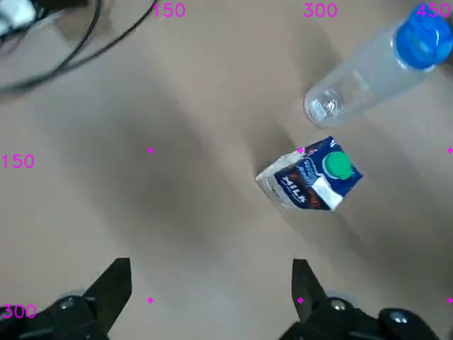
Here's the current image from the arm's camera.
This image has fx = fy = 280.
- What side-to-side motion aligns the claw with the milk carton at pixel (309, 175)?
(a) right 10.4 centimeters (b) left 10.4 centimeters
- (a) right 10.4 centimeters
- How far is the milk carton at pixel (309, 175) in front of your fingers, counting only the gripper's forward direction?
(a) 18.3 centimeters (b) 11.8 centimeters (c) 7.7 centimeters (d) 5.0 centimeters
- (a) 18.3 centimeters
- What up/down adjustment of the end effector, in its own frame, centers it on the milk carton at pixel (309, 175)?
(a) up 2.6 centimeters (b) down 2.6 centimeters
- (a) up 2.6 centimeters
